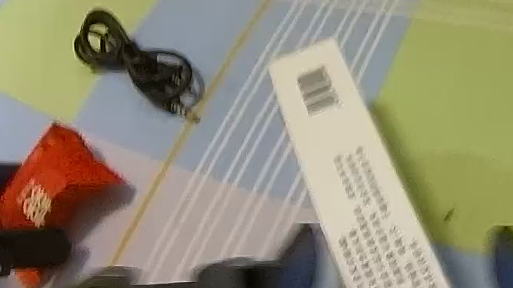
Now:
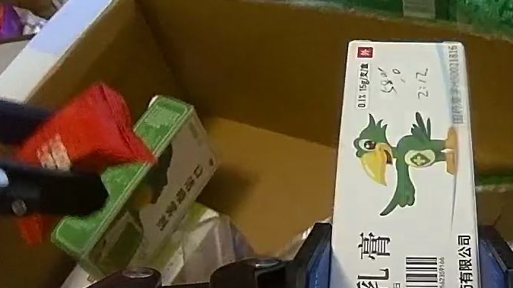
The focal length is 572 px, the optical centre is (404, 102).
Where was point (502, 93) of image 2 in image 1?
out of view
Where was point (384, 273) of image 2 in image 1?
moved
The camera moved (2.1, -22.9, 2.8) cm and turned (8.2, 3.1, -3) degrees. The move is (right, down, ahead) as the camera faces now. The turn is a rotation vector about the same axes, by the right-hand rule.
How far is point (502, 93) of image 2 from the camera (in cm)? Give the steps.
Match in image 1: out of view, so can't triangulate
Depth by eye ≈ 29.7 cm
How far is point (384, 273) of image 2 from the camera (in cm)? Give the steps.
Match in image 1: it moved, so can't triangulate
Depth by eye ≈ 12.7 cm
